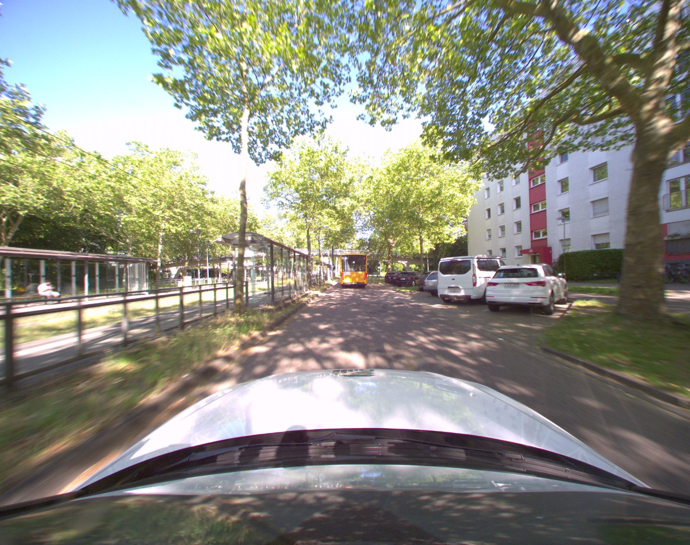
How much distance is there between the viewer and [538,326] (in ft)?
21.7

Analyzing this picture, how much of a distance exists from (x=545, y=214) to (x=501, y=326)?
25487 millimetres

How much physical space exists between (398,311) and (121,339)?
318 inches

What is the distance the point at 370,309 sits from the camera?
34.4 ft

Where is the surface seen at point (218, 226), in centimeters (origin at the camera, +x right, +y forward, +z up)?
(-1755, 3449, 584)

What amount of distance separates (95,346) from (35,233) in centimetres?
4280

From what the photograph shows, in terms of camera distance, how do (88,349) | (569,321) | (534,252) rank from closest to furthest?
(88,349), (569,321), (534,252)

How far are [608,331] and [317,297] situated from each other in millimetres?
13138

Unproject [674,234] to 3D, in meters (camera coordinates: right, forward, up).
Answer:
(20.44, 16.26, 2.30)

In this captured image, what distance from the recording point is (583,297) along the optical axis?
35.1 feet

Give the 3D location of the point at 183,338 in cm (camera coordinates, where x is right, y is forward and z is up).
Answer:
(-324, 503, -129)

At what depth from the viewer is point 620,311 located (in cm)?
554

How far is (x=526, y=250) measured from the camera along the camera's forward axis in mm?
26995

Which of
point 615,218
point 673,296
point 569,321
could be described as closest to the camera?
point 569,321

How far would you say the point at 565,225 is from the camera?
23.6 meters

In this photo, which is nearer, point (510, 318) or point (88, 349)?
point (88, 349)

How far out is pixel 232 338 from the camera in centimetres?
515

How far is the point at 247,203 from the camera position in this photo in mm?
7598

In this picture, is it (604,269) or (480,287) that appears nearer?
(480,287)

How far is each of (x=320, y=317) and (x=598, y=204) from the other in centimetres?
2530

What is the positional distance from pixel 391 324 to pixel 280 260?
560 centimetres

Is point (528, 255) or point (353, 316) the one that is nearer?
point (353, 316)

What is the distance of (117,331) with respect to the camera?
5.65 metres
